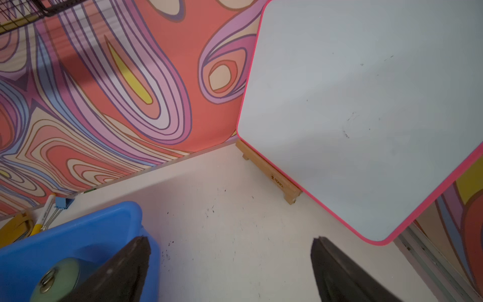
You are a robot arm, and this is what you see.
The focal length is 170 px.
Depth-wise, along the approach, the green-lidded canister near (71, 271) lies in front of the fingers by 11cm.
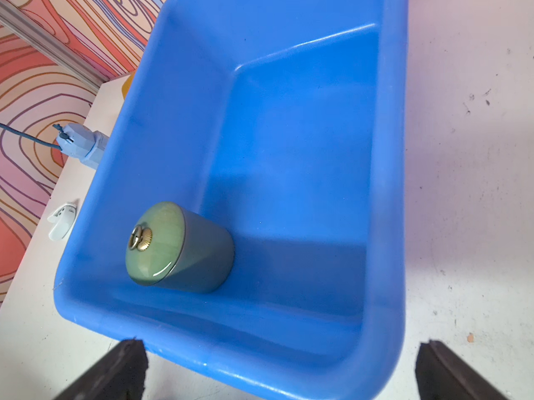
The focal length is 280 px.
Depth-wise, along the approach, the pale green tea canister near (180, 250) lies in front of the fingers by 15cm.
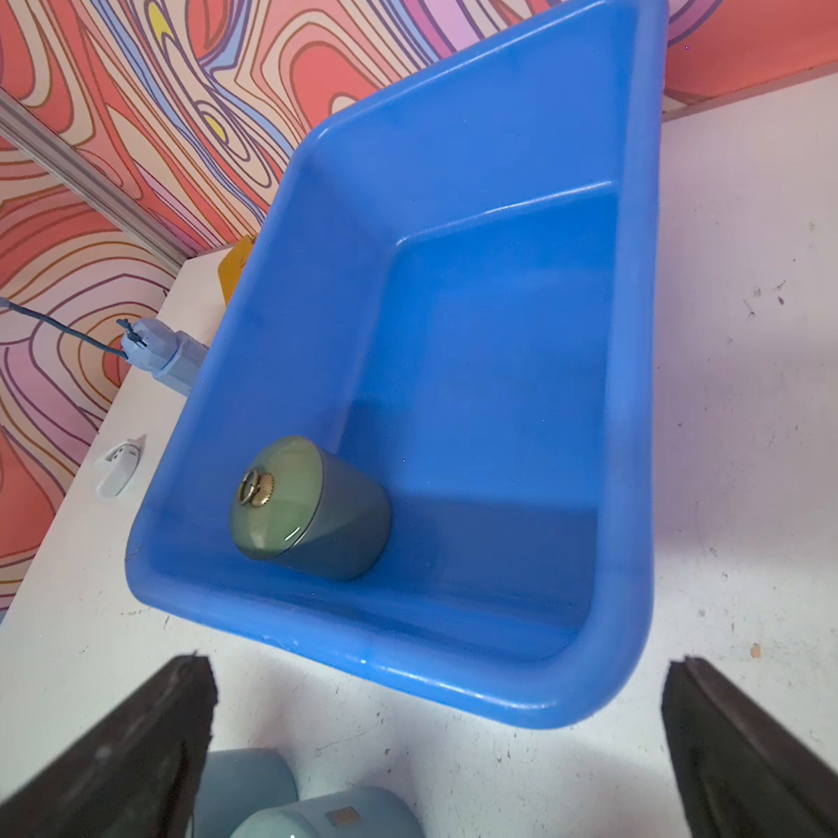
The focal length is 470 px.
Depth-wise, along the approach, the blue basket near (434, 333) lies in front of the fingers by 36cm.
